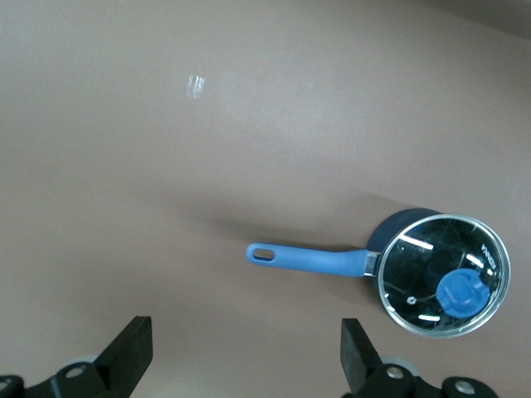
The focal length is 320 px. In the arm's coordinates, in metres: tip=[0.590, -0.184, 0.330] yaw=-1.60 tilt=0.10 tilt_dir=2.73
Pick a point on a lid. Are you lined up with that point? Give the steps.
Lid: at (450, 274)
Where the gripper would land: (269, 203)
Gap right in the picture ≈ 0.216 m
Gap up in the picture ≈ -0.063 m
Picture right, in the arm's axes = (cos(yaw), sin(yaw)) = (cos(-1.60), sin(-1.60)) = (-0.029, -1.000)
Picture up, in the arm's axes = (-sin(yaw), cos(yaw)) = (1.000, -0.029)
Move = gap right · picture right + gap up · picture up = 0.216 · (-0.029, -1.000) + (-0.063) · (1.000, -0.029) = (-0.069, -0.214) m
Target = tip + move = (0.590, -0.184) + (-0.069, -0.214) = (0.521, -0.398) m
Length of the move = √((-0.069)² + (-0.214)²) = 0.225 m
Lined up (within 0.02 m)? 0.225 ≥ 0.02, so no
